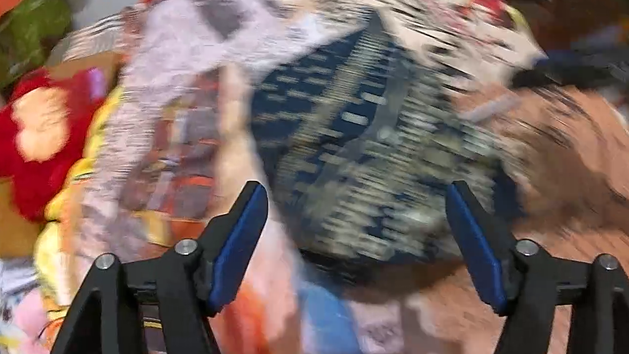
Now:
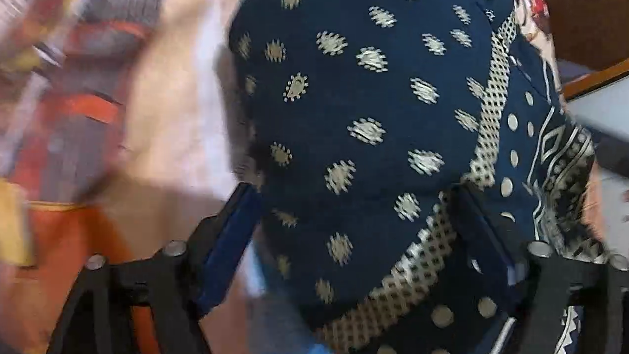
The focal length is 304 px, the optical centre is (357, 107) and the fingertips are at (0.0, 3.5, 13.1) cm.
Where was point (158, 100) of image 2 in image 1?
[230, 171]
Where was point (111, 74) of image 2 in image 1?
[204, 165]
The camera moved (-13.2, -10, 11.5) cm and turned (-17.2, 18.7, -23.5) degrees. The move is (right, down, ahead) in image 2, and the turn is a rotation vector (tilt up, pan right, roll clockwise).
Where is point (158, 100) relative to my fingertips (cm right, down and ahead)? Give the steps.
In image 1: (230, 171)
Lens distortion: large, but it has little effect on this depth
Corrected for the turn = (230, 171) rotated by (17.2, -18.7, 23.5) degrees = (90, -9)
Disparity in y = -9 − 100 = -109 px
Pixels from centre = -9 − 107 = -116 px
Depth = (focal length × move down − pixels from centre × move ahead) ÷ disparity = (304 × (-10) − (-116) × 11.5) ÷ (-109) = (-3040 − (-1334)) ÷ (-109) = -1706 ÷ (-109) = 15.7 cm
Right of the camera ≈ -12.1 cm
Down from the camera ≈ -0.4 cm
From the fingertips = (right, down, depth) − fingertips = (-12.1, -0.4, 15.7) − (0.0, 3.5, 13.1) = (-12.1, -3.9, 2.6) cm
Between the fingers? no
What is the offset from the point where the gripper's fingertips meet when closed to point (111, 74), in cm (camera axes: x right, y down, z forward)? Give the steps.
In image 1: (204, 165)
Lens distortion: large, but it has little effect on this depth
Corrected for the turn = (204, 165) rotated by (17.2, -18.7, 23.5) degrees = (51, -33)
Disparity in y = -33 − 74 = -107 px
Pixels from centre = -33 − 107 = -140 px
Depth = (focal length × move down − pixels from centre × move ahead) ÷ disparity = (304 × (-10) − (-140) × 11.5) ÷ (-107) = (-3040 − (-1610)) ÷ (-107) = -1430 ÷ (-107) = 13.4 cm
Right of the camera ≈ -14.4 cm
Down from the camera ≈ -1.9 cm
From the fingertips = (right, down, depth) − fingertips = (-14.4, -1.9, 13.4) − (0.0, 3.5, 13.1) = (-14.4, -5.4, 0.3) cm
Between the fingers? no
